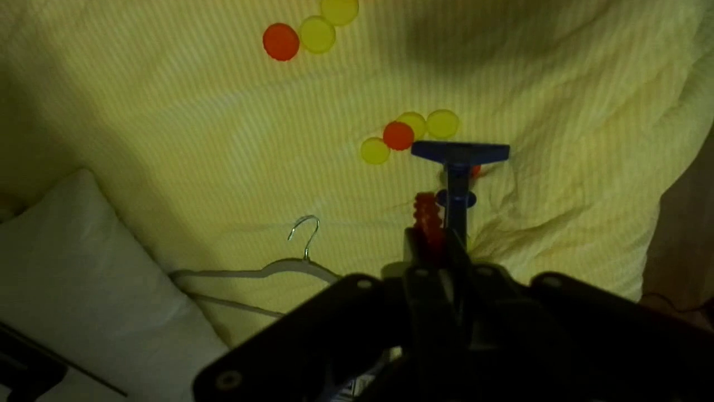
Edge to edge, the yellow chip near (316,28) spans 3.2 centimetres.
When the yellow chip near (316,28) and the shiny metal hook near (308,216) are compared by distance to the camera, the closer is the yellow chip.
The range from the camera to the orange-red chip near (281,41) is 36.7 centimetres.
